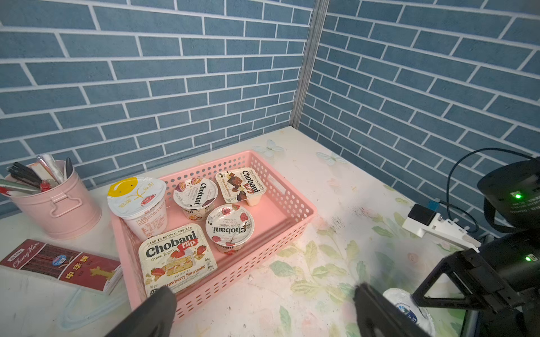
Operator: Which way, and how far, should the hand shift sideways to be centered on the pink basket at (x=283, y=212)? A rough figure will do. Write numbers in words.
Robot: right by five centimetres
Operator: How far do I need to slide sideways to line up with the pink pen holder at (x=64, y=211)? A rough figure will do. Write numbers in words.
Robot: left by thirty-six centimetres
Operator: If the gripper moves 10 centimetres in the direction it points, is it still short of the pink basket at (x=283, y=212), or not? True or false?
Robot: true
